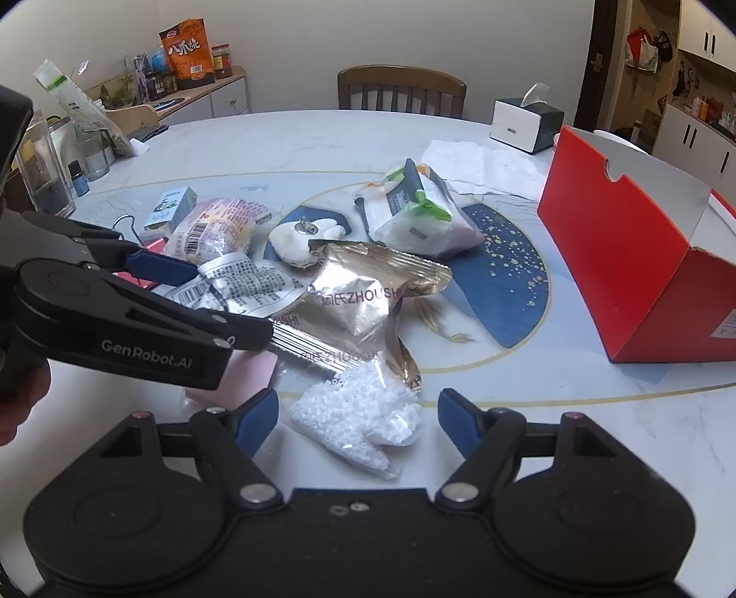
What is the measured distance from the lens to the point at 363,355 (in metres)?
0.182

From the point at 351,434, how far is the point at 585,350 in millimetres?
182

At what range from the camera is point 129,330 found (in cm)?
9.1

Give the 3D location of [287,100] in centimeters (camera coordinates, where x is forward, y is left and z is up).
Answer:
(110.7, 27.8, 81.6)

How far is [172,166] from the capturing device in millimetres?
433

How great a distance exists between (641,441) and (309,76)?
4.437 feet

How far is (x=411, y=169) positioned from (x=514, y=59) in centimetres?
114.4

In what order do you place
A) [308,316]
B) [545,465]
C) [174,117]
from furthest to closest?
[174,117], [308,316], [545,465]

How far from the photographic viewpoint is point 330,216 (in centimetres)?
31.7

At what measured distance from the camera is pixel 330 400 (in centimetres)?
16.0

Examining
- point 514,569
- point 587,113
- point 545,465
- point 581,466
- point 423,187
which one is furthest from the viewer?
point 587,113

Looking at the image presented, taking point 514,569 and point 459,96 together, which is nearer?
point 514,569

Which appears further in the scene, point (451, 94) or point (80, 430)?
point (451, 94)

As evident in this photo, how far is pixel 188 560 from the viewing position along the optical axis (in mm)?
36

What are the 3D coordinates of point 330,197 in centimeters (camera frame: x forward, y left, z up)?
(34.3, 3.2, 12.2)

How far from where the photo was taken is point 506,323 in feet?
0.751

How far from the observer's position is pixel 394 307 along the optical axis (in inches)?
7.48

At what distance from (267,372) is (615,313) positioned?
24.3cm

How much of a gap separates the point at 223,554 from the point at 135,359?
8.1 cm

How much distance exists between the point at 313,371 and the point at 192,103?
0.925m

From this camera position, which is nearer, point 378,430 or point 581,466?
point 581,466

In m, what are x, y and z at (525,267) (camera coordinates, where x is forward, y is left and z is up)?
(0.273, -0.143, 0.041)

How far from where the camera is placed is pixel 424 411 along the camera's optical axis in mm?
185
